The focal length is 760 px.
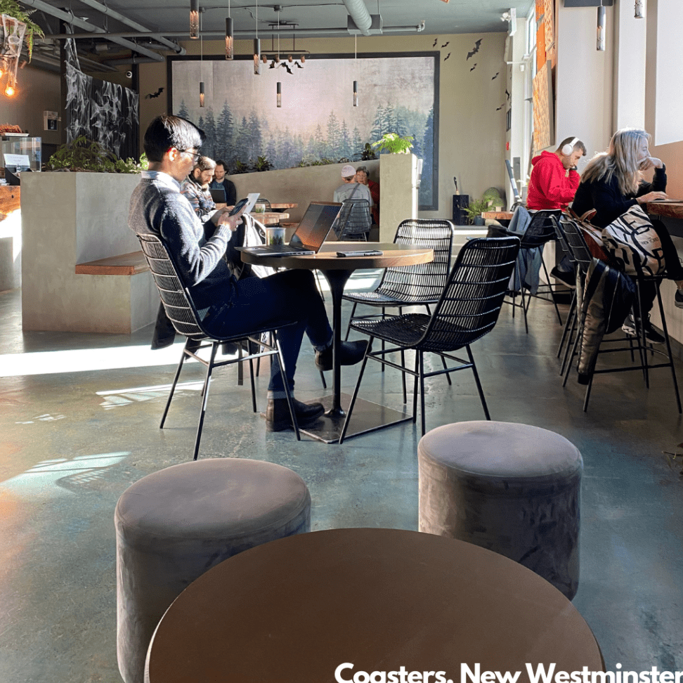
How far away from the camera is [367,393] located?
3985 mm

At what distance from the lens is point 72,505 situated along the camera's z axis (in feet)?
8.29

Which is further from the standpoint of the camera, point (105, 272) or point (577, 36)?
point (577, 36)

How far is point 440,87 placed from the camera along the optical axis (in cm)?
1575

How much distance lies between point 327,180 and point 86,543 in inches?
405

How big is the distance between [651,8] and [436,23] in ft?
31.7

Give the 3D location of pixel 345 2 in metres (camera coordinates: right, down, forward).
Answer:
(0.06, -4.88, 10.96)

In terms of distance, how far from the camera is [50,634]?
1773 mm

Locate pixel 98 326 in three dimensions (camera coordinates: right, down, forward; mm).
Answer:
(-1805, -112, 5654)

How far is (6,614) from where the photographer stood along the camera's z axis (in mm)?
1857

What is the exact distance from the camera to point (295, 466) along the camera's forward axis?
2890 mm

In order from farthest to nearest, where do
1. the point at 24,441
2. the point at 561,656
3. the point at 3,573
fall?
the point at 24,441
the point at 3,573
the point at 561,656

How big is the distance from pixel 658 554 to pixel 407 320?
1614 millimetres

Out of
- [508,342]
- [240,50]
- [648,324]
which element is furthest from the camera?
[240,50]

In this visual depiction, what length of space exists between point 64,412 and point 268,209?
586 centimetres

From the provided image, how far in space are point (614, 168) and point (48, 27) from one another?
472 inches

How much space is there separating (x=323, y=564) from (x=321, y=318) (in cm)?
222

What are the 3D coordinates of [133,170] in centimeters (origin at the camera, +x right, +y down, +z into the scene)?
(-178, -146, 651)

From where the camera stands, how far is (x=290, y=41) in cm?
1612

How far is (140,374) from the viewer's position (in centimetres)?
439

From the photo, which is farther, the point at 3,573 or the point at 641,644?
the point at 3,573

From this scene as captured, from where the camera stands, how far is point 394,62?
51.5 feet

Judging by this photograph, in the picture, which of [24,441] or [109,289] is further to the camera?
[109,289]
